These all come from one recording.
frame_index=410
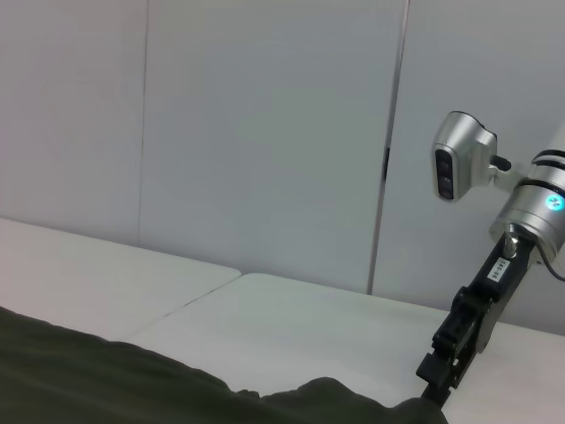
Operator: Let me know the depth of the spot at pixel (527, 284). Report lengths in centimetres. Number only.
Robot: 73.8
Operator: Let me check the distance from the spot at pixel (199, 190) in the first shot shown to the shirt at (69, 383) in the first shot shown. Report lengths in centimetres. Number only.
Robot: 42.1
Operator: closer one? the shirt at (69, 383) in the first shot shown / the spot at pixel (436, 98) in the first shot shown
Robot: shirt at (69, 383) in the first shot shown
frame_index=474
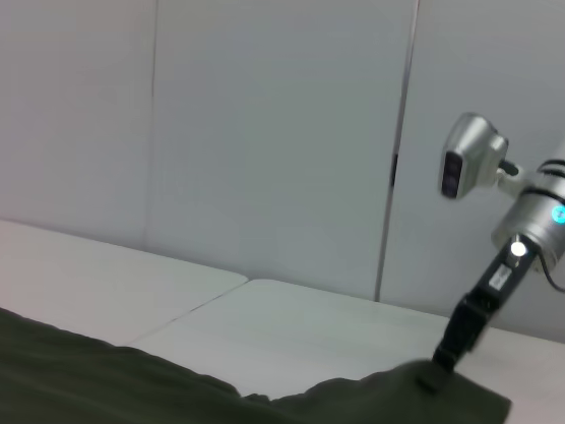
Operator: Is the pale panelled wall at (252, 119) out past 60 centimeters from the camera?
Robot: Yes
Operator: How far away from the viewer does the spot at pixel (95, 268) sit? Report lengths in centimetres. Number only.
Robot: 82.0
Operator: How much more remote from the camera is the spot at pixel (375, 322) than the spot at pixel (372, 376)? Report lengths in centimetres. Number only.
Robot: 14.6
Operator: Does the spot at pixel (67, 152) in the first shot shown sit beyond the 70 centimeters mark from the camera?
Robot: Yes
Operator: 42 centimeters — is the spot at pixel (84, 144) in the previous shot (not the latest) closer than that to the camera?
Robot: No
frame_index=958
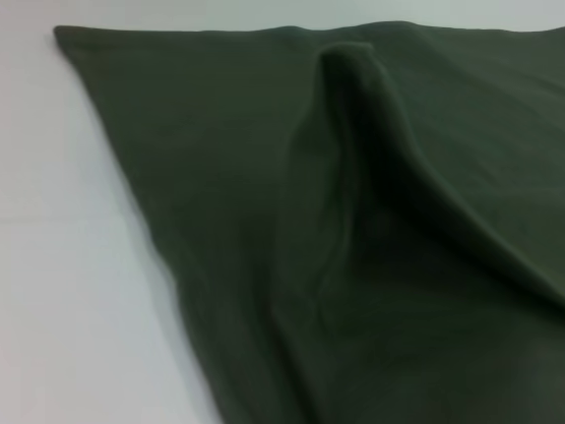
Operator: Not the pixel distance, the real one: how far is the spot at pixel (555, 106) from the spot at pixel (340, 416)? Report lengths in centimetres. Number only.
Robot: 35.7
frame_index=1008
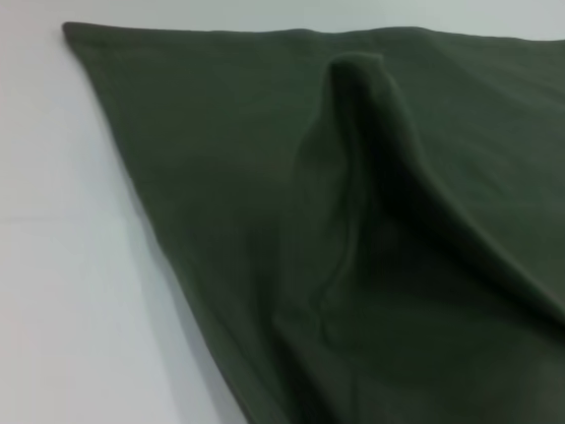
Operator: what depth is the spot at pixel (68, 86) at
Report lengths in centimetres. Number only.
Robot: 36.4
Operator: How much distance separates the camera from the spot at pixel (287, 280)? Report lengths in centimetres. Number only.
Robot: 27.8
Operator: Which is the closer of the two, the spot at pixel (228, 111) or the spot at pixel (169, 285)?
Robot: spot at pixel (169, 285)
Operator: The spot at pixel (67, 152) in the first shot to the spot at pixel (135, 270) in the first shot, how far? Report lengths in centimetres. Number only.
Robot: 26.4
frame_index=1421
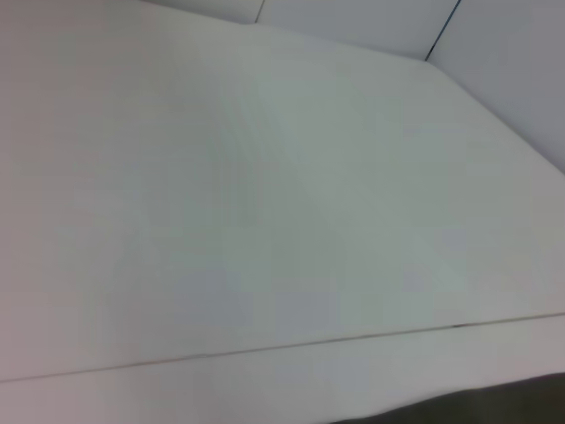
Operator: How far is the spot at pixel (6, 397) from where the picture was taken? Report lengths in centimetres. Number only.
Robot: 30.2
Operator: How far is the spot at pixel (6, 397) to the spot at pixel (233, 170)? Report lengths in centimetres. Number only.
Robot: 29.9
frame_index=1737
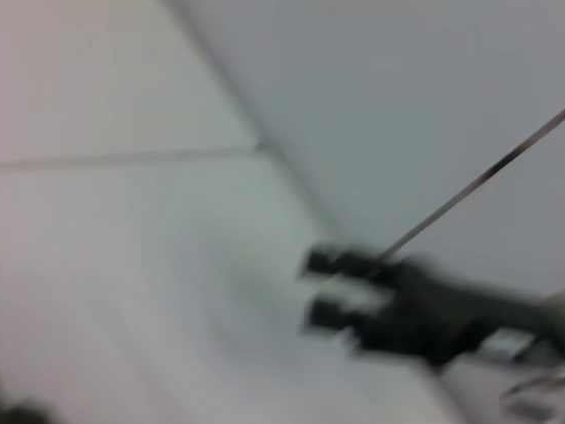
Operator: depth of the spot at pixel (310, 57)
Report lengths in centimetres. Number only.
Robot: 63.2
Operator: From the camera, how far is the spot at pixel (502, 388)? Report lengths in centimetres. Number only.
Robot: 59.0
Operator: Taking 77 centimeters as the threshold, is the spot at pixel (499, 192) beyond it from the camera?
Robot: No
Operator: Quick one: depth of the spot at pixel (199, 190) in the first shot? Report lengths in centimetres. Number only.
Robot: 88.1
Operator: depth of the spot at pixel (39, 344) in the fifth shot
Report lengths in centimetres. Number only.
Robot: 33.2
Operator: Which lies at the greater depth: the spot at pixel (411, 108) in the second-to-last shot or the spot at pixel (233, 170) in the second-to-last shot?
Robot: spot at pixel (411, 108) in the second-to-last shot
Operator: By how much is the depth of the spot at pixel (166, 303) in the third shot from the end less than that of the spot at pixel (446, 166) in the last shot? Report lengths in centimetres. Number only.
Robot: 32.7
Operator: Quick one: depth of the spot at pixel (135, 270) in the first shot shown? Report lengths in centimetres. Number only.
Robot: 81.2
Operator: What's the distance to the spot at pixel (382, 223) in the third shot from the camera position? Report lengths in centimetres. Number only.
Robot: 32.4
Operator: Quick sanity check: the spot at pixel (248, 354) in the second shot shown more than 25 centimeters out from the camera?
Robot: Yes
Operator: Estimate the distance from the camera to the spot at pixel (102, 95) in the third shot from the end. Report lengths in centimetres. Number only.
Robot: 36.5
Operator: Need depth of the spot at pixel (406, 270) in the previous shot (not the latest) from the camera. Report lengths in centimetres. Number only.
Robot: 53.7
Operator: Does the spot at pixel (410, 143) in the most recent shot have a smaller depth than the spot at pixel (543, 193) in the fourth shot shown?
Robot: No
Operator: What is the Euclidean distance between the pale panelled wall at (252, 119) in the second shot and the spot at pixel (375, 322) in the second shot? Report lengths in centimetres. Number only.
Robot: 31.6
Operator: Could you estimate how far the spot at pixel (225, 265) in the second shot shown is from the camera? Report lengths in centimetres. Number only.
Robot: 88.5
